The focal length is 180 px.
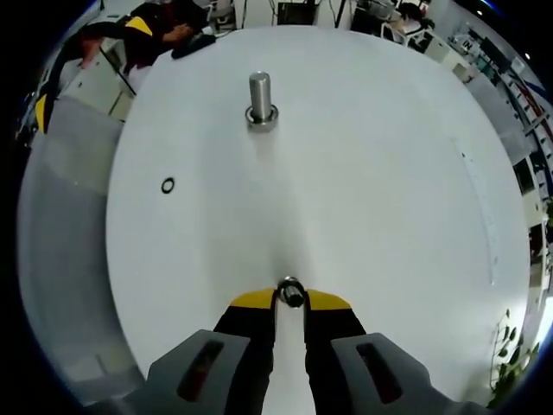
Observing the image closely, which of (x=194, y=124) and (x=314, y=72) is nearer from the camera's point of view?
(x=194, y=124)

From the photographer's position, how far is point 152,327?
12.9cm

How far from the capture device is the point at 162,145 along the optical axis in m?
0.182

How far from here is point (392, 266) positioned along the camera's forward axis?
0.508ft

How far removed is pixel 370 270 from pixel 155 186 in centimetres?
24.1

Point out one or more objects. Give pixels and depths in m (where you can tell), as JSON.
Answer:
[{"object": "large bolt", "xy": [260, 98], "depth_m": 0.148}, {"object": "small metal ring", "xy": [291, 293]}]

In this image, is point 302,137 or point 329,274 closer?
point 329,274

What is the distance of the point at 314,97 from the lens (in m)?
0.208

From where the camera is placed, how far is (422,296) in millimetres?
146

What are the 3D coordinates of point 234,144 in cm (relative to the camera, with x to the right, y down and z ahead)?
(-5.2, -7.2, 18.3)

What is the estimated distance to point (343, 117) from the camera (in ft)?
0.655

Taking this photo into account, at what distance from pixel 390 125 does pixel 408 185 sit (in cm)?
9.1

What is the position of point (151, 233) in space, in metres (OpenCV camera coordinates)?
(-0.136, 0.022, 0.155)

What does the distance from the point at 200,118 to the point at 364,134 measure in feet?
0.666

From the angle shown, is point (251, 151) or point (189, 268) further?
point (251, 151)

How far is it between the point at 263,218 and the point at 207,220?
0.053m

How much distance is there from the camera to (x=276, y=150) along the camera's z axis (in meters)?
0.182

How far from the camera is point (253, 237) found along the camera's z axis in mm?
159
